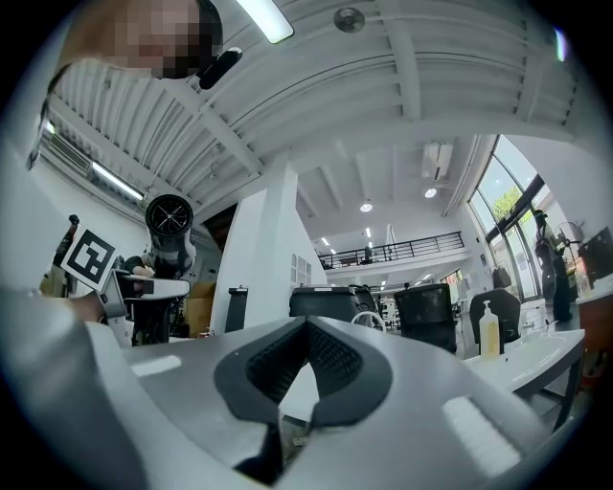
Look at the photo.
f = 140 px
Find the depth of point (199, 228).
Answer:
Around 2.805 m.
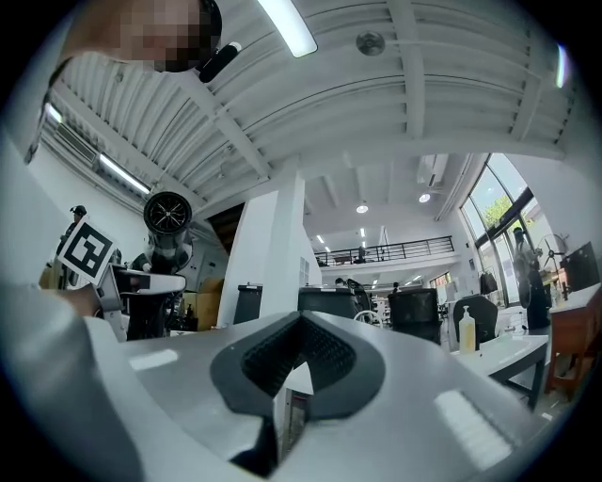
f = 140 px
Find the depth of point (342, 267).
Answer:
Around 6.594 m.
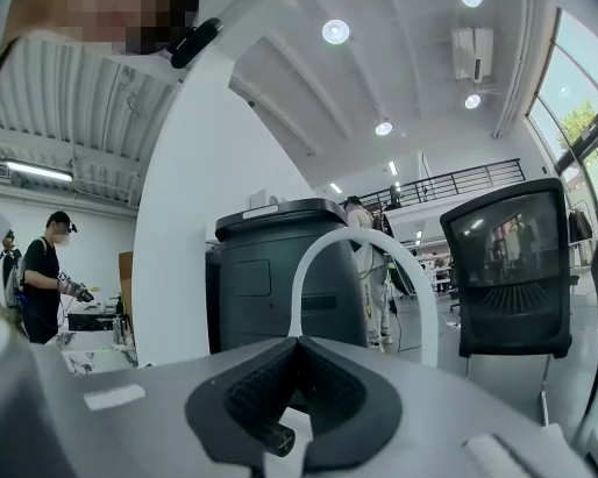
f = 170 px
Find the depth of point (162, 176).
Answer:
Around 0.532 m.
